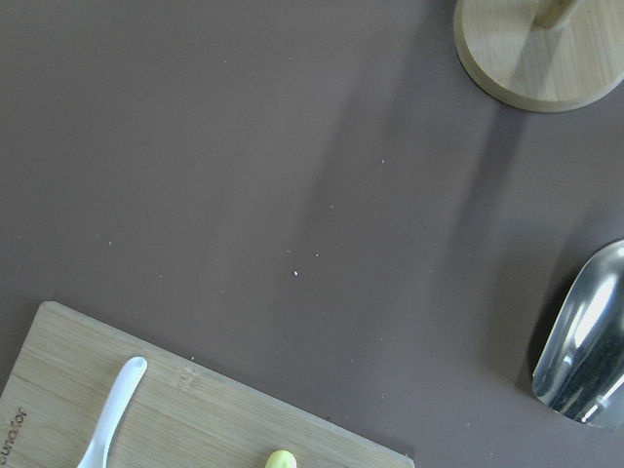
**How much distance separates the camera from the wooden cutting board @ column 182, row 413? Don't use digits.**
thirty-five centimetres

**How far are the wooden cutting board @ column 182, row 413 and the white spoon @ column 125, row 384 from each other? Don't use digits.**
five centimetres

